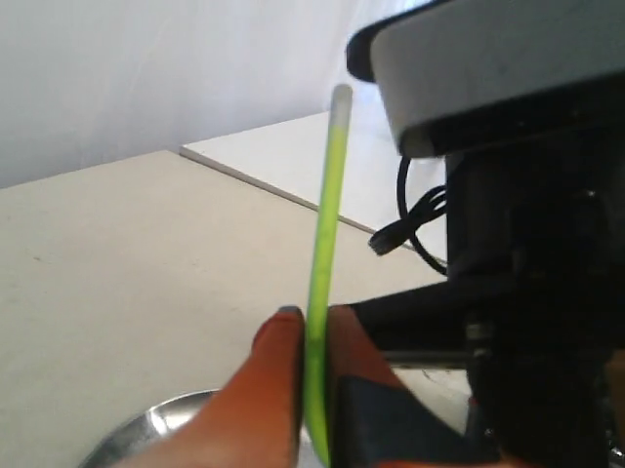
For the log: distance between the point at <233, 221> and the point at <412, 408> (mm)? ~626 mm.
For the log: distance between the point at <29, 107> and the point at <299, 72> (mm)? ~640 mm.
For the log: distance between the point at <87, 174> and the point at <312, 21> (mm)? ~623 mm.
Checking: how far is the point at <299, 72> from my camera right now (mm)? ~1131 mm.
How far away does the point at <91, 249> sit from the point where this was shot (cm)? ~54.5 cm.
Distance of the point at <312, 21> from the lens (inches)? ~42.6 in.
